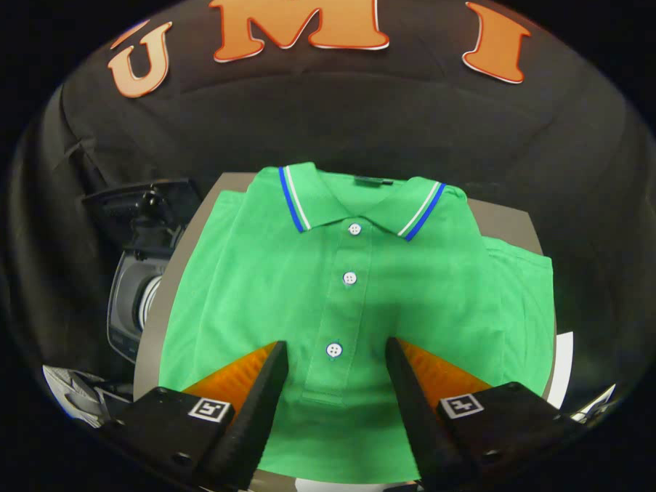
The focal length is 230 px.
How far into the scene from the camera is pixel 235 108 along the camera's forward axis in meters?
0.470

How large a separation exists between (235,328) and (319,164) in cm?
59.9

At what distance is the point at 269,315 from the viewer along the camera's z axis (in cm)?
15.0

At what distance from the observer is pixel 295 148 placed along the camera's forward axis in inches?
23.27

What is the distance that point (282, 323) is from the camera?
14.6 centimetres

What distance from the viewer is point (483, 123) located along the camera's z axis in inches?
16.08

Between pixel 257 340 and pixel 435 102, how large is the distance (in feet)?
1.980

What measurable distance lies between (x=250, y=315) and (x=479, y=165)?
705mm

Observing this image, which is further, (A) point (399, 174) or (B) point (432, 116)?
(A) point (399, 174)

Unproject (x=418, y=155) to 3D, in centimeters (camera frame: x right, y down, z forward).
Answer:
(24.4, -28.5, 55.8)

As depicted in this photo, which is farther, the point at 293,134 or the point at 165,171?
the point at 165,171

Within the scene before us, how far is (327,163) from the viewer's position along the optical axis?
2.063ft

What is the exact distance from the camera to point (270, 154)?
0.619m

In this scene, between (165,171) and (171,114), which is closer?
(171,114)

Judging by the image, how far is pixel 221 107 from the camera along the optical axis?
46.4 centimetres

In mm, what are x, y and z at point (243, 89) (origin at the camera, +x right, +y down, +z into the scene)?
(-214, -440, 413)

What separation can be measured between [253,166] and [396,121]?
44.8cm
